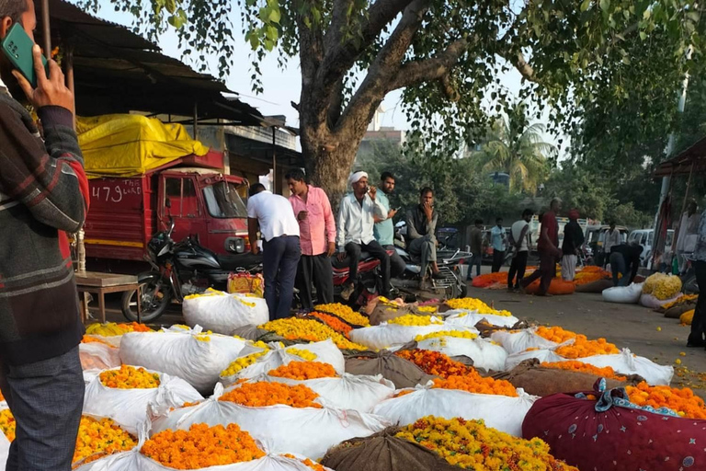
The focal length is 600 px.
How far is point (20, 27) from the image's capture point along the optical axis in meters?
1.52

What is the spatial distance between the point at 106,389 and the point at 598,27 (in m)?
5.38

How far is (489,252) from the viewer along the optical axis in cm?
2658

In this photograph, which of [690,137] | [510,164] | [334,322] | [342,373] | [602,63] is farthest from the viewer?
[510,164]

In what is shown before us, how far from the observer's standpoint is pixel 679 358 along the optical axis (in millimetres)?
6566

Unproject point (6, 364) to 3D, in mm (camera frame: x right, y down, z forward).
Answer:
(-899, 335, 1556)

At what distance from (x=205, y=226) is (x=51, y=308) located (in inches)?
326

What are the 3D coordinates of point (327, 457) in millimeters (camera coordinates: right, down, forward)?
(-104, 918, 2477)

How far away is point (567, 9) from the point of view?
6.65m

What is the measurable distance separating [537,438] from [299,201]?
5.04 meters

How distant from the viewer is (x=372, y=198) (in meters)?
7.96

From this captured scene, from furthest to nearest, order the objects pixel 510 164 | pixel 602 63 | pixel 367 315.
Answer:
pixel 510 164
pixel 602 63
pixel 367 315

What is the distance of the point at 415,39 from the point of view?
1063 centimetres

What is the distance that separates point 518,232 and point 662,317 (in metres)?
3.68

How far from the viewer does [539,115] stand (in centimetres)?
1214

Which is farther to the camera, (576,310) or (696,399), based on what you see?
(576,310)

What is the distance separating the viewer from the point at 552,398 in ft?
9.66

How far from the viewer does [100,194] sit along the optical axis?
10.2 meters

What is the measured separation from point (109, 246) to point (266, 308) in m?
5.16

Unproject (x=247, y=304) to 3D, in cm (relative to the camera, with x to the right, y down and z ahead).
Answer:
(-102, 68, 583)

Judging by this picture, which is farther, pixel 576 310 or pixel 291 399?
pixel 576 310

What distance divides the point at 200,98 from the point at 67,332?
1148 centimetres

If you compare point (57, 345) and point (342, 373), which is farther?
point (342, 373)
